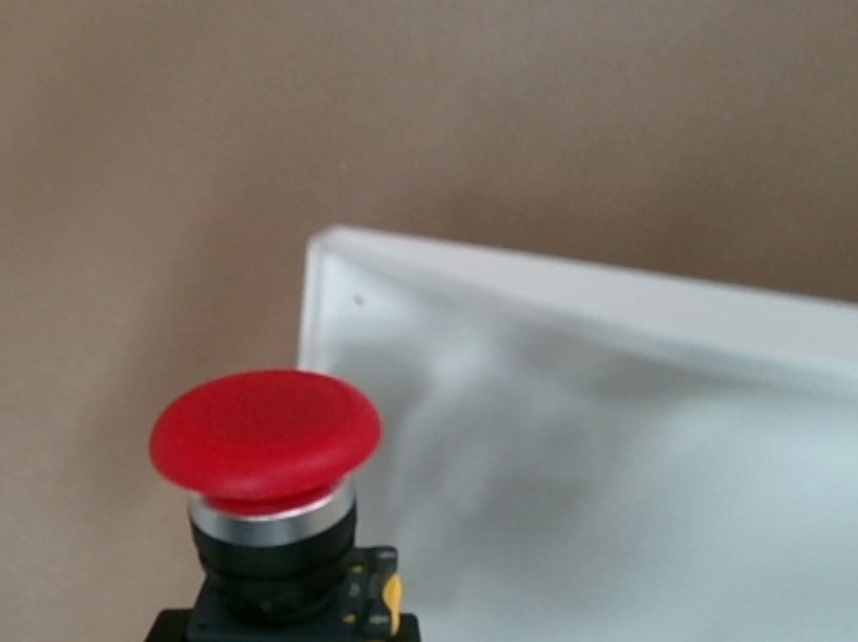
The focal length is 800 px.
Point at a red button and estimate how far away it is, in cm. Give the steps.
Position in the image: (263, 442)
Opposite edges: (150, 455), (379, 429)
Size in pixels = √((379 − 150)² + (455 − 429)²) = 230 px
True size ≈ 3.8 cm
Distance = focal length × true size / size in pixels = 800 × 3.8 / 230 = 13.2 cm
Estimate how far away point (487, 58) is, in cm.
29.8
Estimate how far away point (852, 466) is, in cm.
21.5
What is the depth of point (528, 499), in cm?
24.3
